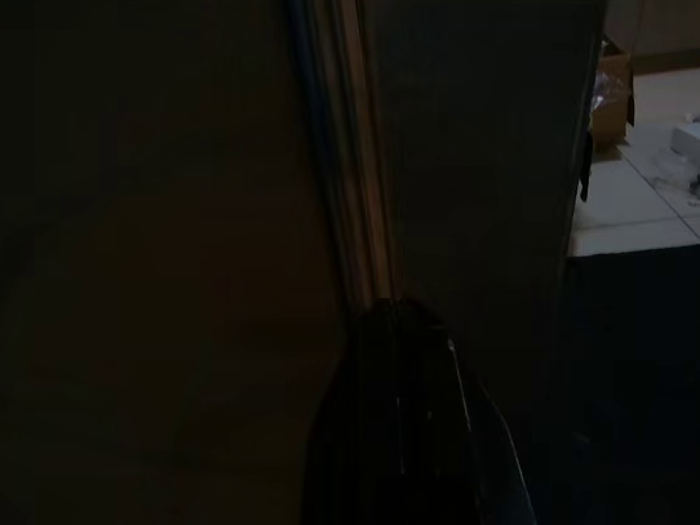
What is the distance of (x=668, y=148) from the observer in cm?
107.1

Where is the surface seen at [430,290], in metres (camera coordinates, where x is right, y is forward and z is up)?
(0.018, 0.113, -0.006)

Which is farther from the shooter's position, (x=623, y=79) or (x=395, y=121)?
(x=623, y=79)

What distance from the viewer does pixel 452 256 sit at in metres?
0.108

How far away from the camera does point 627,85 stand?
1.011 metres

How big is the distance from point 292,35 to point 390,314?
50mm

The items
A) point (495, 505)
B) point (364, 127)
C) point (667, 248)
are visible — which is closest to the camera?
point (495, 505)

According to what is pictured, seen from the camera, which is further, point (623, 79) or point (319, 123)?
point (623, 79)

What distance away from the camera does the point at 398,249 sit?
10.5 centimetres

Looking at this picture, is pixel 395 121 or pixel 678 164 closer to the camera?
pixel 395 121

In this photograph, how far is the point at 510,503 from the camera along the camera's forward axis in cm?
6.4

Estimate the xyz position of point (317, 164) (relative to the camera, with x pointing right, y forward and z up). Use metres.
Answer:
(-0.006, 0.090, 0.017)

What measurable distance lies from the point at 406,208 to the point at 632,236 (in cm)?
96.9

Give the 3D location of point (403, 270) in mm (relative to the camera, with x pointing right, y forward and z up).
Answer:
(11, 108, -2)

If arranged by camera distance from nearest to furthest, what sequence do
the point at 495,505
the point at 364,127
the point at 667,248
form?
the point at 495,505 → the point at 364,127 → the point at 667,248

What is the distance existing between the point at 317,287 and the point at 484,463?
0.161 feet

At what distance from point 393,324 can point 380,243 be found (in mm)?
16

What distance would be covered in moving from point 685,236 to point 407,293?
0.995 metres

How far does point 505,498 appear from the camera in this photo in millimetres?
65

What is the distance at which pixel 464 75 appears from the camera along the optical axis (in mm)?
94

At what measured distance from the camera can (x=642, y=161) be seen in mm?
1063

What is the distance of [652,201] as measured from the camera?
3.215 feet

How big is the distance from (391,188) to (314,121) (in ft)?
0.064
